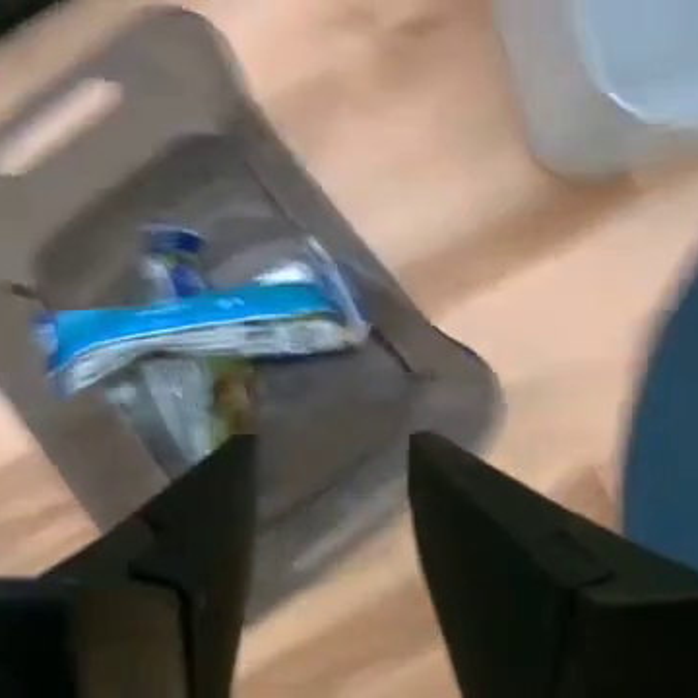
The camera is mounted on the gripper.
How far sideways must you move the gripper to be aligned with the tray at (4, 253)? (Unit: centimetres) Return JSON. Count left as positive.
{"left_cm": 13.3}
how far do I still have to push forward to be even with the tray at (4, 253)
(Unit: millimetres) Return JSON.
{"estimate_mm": 179}
